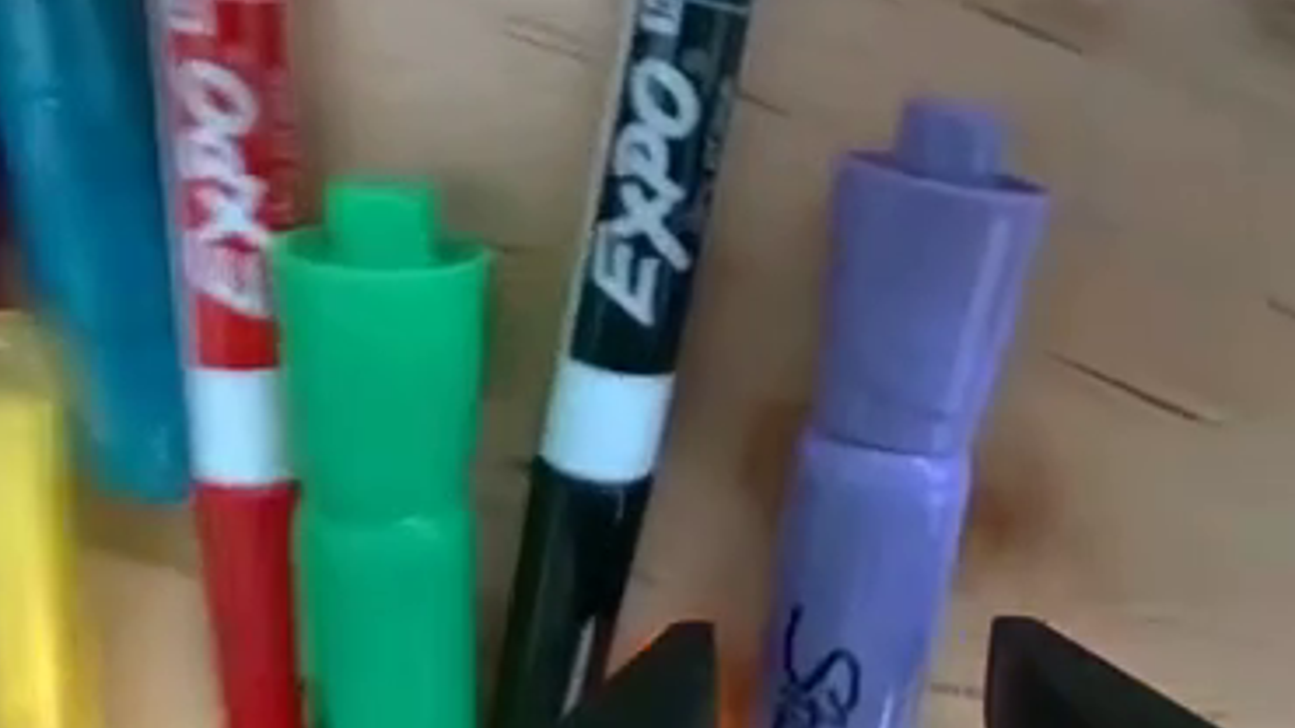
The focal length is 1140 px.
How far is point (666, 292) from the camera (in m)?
0.10
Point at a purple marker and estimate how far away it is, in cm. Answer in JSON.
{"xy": [838, 610], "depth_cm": 10.5}
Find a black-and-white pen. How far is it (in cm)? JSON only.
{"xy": [631, 295], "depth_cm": 9.9}
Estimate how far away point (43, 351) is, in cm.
10.6
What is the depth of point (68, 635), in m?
0.12
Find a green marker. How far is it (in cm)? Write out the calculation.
Location: (390, 505)
Endpoints: (299, 535), (474, 535)
Size in the image = 474 - 299 = 175 px
Actual size ~ 1.6 cm
Depth = focal length * actual size / size in the image = 1140 * 1.6 / 175 = 10.4 cm
